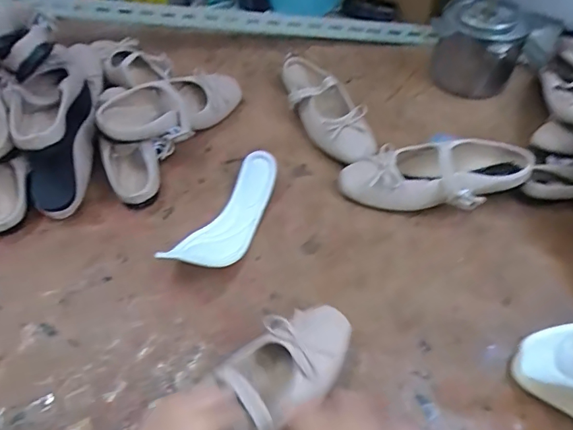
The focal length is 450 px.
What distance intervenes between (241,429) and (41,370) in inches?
9.99

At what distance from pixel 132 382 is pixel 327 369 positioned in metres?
0.21

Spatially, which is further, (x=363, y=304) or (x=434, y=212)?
(x=434, y=212)

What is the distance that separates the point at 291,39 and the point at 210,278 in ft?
1.65

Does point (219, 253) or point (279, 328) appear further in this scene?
point (219, 253)

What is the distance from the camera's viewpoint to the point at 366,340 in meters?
0.50

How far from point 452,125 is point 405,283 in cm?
29.9

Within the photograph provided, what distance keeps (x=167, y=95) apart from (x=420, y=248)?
43.6cm

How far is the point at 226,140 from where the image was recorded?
712mm

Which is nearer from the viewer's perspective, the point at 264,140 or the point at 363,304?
the point at 363,304

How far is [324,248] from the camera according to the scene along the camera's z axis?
1.890ft

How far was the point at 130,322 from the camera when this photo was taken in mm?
526

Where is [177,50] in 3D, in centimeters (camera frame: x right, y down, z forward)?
(-21.1, -31.9, 87.8)

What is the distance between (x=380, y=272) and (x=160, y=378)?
28.2 centimetres

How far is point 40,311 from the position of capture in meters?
0.54

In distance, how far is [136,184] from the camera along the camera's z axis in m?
0.65

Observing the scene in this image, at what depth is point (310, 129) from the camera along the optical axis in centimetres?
67.9

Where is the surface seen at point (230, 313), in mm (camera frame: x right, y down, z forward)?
(-66, 116, 531)

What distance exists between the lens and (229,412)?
0.38 meters

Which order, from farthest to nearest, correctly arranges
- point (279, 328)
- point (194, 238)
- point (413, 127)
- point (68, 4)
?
point (68, 4)
point (413, 127)
point (194, 238)
point (279, 328)

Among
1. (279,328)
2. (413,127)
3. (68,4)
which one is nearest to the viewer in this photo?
(279,328)

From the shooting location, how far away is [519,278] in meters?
0.54

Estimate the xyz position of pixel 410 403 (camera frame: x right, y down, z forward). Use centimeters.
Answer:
(12.7, 19.3, 46.0)
